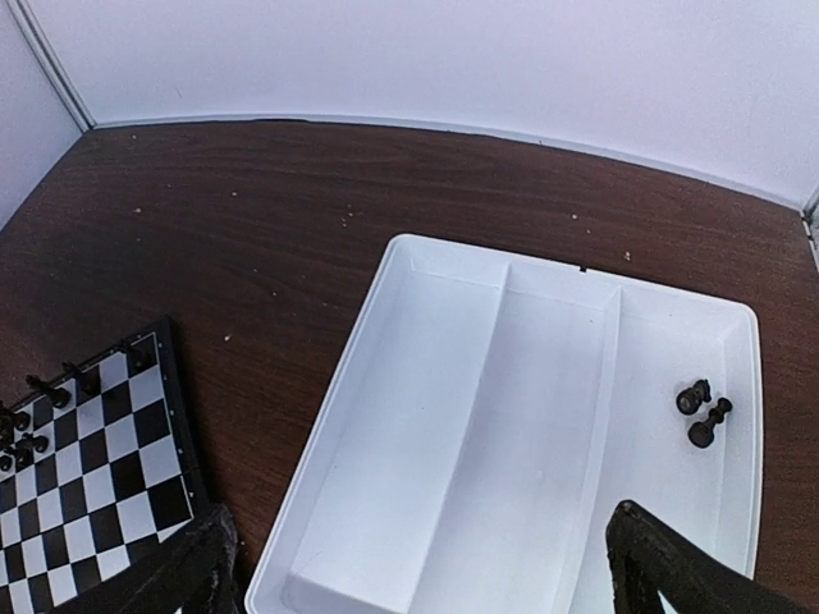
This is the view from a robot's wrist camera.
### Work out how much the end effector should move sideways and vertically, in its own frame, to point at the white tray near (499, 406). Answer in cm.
5.2 cm to the right / 8.3 cm down.

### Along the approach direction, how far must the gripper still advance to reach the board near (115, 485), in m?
0.108 m.

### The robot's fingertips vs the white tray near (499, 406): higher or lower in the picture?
Lower.

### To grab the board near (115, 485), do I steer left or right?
Left.

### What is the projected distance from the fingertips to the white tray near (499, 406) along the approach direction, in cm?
16.1 cm.

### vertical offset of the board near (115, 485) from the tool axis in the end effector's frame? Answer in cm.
13.3 cm down.

